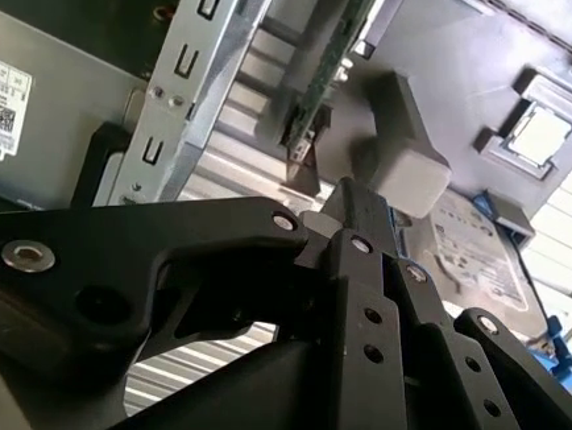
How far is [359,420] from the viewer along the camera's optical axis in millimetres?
66

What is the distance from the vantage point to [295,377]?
8.0 centimetres

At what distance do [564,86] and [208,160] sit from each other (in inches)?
9.96

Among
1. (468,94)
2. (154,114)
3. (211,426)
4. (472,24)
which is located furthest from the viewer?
(468,94)

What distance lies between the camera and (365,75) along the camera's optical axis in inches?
13.48

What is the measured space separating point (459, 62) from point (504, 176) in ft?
0.303

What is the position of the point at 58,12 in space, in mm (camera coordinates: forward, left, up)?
(219, 91, 81)

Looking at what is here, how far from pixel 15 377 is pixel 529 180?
0.369 metres

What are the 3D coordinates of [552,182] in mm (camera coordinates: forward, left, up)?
(367, -197, 24)

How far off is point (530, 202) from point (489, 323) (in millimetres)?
302

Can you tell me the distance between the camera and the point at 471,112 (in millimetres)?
348

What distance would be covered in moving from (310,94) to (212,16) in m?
0.133

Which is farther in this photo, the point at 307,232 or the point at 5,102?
the point at 5,102

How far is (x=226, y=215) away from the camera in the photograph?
10.5 cm

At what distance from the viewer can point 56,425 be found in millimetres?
65

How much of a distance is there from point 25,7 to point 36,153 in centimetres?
5.6

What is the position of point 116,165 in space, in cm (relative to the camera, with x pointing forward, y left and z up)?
(20.9, 6.5, 1.9)

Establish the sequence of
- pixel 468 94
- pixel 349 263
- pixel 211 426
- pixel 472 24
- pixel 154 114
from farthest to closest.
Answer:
pixel 468 94, pixel 472 24, pixel 154 114, pixel 349 263, pixel 211 426

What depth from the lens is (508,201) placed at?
37.6 centimetres

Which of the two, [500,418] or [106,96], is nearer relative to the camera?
[500,418]

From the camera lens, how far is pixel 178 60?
18.3 cm

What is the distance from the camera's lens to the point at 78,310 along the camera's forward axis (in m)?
0.071
